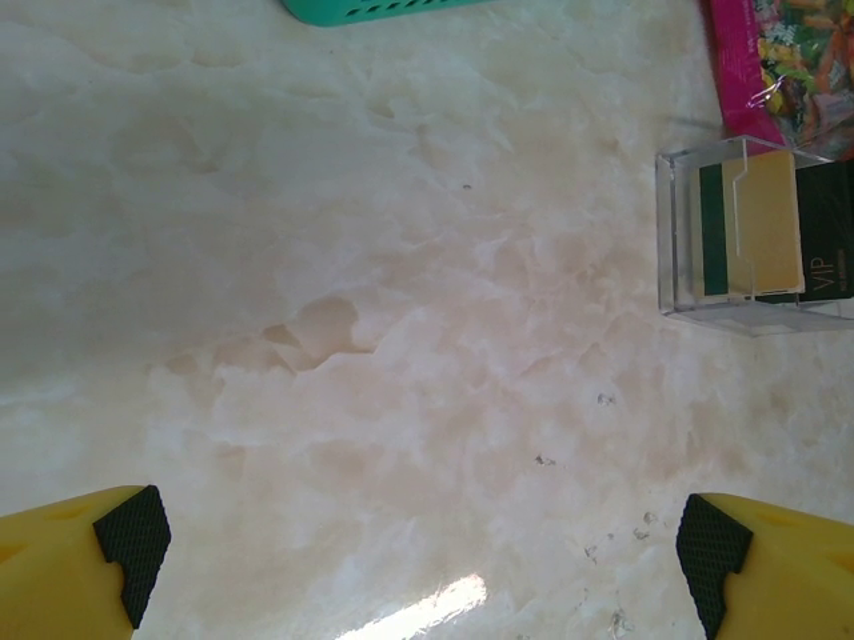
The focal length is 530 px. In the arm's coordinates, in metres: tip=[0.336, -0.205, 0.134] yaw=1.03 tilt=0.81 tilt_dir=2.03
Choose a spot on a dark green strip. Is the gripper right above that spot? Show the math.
Dark green strip: pixel (715, 279)
Going straight down, the gripper lands at: (261, 470)
Error right in the image ≈ 0.263 m
Error up in the image ≈ 0.108 m
Image right, in the arm's axes = (cos(yaw), sin(yaw)) = (cos(1.03), sin(1.03)) = (0.515, 0.857)
Image up, in the arm's axes = (-sin(yaw), cos(yaw)) = (-0.857, 0.515)
Move = error right * image right + error up * image up = 0.263 * (0.515, 0.857) + 0.108 * (-0.857, 0.515) = (0.043, 0.281) m
New position = tip + move = (0.336, -0.205) + (0.043, 0.281) = (0.379, 0.076) m
Distance to move = sqrt(0.043^2 + 0.281^2) = 0.284 m
Lined up (within 0.02 m)? 0.284 >= 0.02, so no
